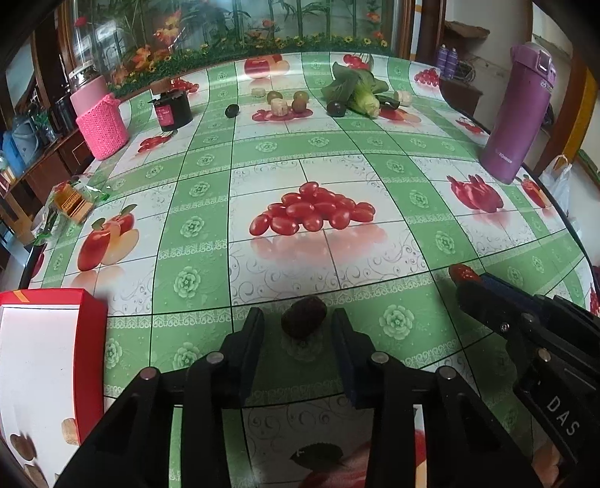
Operator: distance from camera to the spot at pixel (463, 277)? Answer in a sentence.
Robot: The spot at pixel (463, 277) sits about 0.108 m away.
Operator: How far off is the spot at pixel (434, 172) from whoever took this picture? Tell me briefly.
Robot: Close to 0.211 m.
Operator: Determine whether the spot at pixel (432, 295) is positioned farther from the camera than the spot at pixel (356, 385).
Robot: Yep
Operator: How far does the spot at pixel (137, 294) lie from the point of view of this shot? Tell me briefly.
Robot: 0.135 m, roughly.
Operator: How far is the spot at pixel (192, 386) from where the picture was taken? Answer in a sentence.
Robot: The spot at pixel (192, 386) sits about 0.061 m away.
Operator: Report the point-to-point distance between the spot at pixel (434, 172) and the spot at pixel (432, 295). Answer in a sentence.
Robot: I get 0.154 m.
Operator: How far does the spot at pixel (195, 95) lie from the point of view of this shot? Answer in a sentence.
Robot: It's about 0.355 m away.
